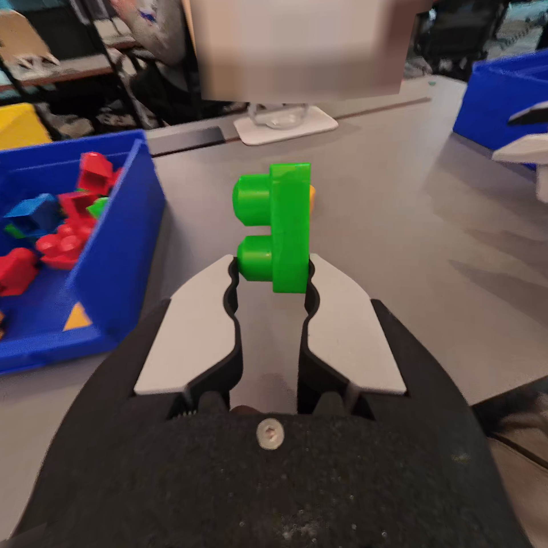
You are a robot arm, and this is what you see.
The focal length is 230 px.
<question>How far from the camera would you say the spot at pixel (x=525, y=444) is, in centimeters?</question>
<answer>About 21.1cm</answer>
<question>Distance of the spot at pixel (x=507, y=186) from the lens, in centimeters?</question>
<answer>About 34.3cm</answer>
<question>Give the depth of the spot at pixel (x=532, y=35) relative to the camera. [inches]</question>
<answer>About 138.8in</answer>
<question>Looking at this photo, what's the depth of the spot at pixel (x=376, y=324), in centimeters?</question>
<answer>About 8.1cm</answer>
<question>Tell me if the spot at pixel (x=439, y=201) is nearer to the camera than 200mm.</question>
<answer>No</answer>
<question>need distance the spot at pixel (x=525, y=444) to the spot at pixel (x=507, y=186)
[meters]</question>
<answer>About 0.337m</answer>
